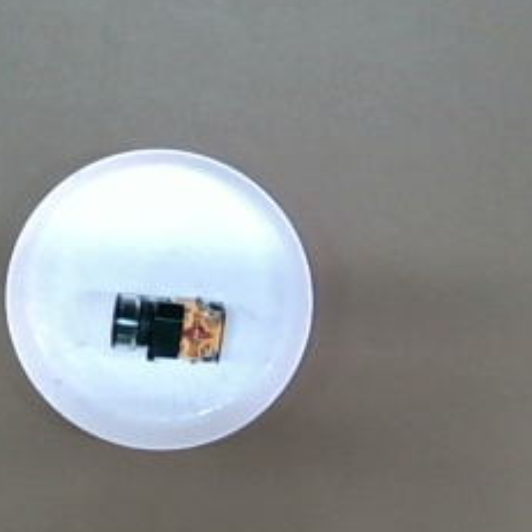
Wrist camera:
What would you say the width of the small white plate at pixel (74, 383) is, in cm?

Something like 18.6 centimetres.

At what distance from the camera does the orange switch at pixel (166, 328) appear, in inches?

Looks like 20.9 inches.

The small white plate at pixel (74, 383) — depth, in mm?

563 millimetres from the camera.

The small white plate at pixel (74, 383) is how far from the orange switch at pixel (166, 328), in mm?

Approximately 76 millimetres.

